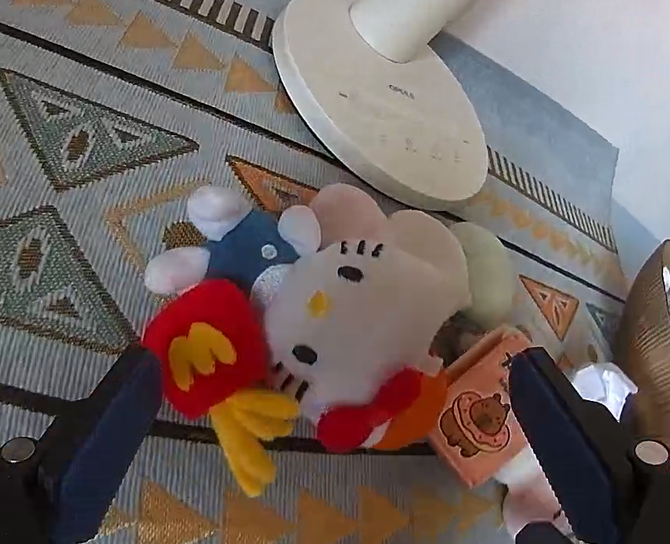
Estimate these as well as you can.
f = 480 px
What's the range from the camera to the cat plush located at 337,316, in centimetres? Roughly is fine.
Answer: I'd say 13 centimetres.
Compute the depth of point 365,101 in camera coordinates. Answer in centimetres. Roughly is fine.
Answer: Somewhere near 24 centimetres.
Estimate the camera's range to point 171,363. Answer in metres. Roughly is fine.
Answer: About 0.13 metres from the camera.
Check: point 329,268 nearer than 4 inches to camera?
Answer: Nope
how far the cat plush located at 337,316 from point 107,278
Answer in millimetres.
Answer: It comes to 73 millimetres.
